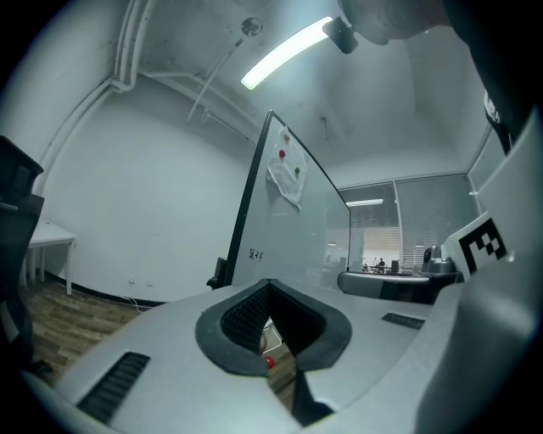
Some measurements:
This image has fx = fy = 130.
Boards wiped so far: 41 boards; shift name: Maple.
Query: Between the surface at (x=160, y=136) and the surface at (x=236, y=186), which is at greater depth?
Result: the surface at (x=236, y=186)
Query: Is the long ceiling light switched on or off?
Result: The long ceiling light is switched on.
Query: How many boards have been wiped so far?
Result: So far, 41 boards have been wiped.
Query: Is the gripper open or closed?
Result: The gripper is open, with a gap between its fingers.
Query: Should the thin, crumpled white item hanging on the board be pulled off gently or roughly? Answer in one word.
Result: Gently
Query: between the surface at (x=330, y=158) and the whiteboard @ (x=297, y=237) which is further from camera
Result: the surface at (x=330, y=158)
